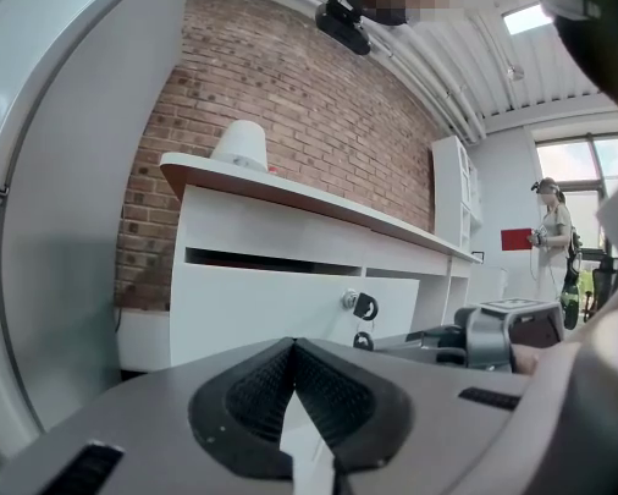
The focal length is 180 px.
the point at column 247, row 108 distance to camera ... 71.8cm.
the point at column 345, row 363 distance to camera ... 7.5cm.
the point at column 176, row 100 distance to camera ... 54.9cm.
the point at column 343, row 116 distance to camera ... 102.0cm.
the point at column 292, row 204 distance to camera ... 25.1cm.
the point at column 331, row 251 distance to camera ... 30.7cm.
